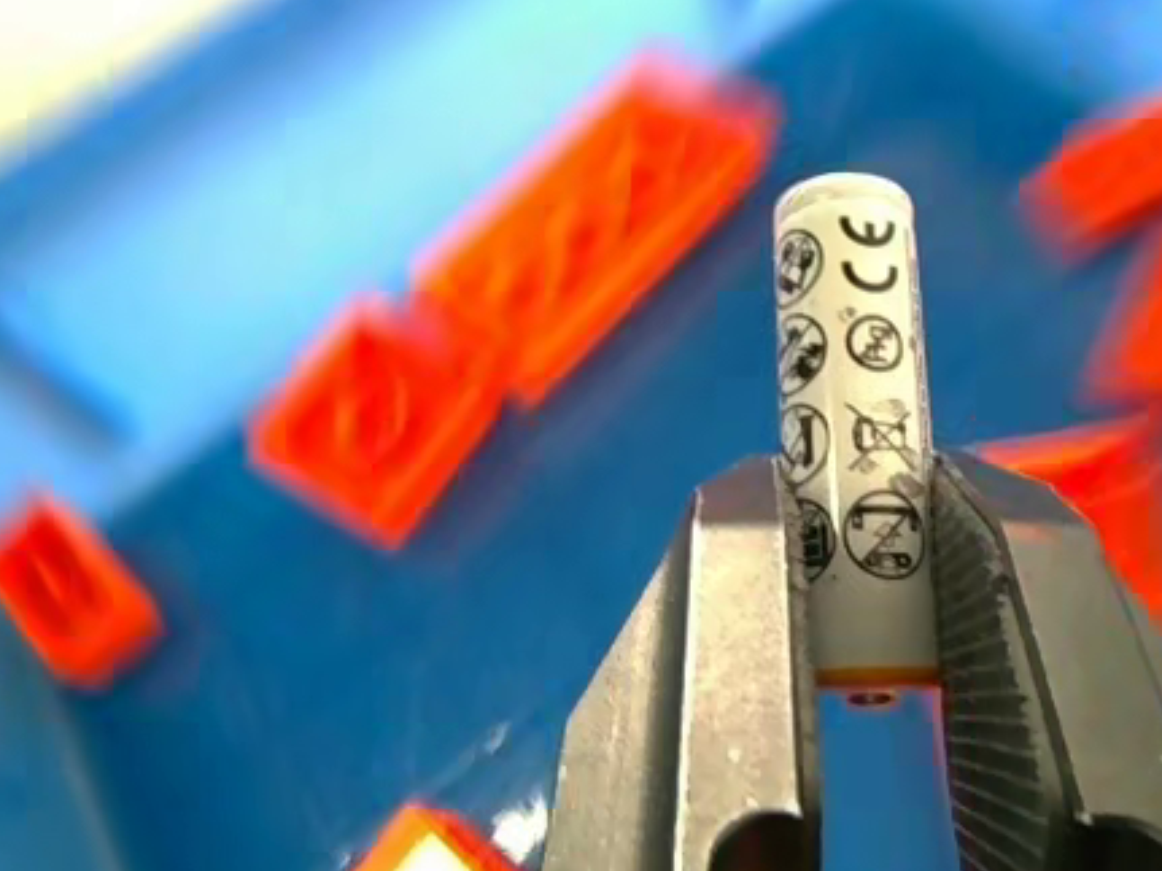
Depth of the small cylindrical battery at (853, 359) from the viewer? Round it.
10cm

